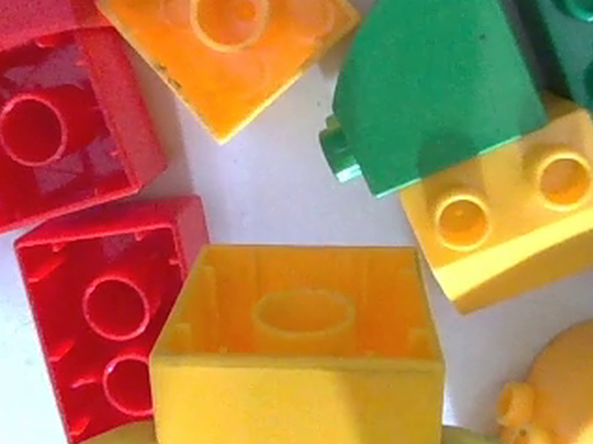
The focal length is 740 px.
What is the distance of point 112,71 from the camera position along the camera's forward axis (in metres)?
0.13

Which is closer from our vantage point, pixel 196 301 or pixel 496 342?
pixel 196 301

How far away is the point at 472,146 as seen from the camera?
0.11 m

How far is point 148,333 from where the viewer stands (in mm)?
139

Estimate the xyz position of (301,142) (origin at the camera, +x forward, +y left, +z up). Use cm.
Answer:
(14.5, -0.1, 1.6)

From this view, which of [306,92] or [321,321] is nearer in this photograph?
[321,321]

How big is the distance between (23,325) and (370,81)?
0.10 meters

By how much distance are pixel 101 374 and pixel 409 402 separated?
81mm

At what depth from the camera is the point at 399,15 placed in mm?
107

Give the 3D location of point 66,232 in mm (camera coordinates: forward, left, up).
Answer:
(134, 42, -2)

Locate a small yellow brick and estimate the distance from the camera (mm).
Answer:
[295,372], 78 mm

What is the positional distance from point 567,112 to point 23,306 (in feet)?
0.39

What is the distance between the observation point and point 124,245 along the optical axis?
0.459 feet

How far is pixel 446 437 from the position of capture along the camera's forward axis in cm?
8.8

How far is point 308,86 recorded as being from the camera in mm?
142

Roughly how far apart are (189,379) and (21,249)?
6.9 cm

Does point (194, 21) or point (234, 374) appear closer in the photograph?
point (234, 374)

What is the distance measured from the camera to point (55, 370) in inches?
5.51
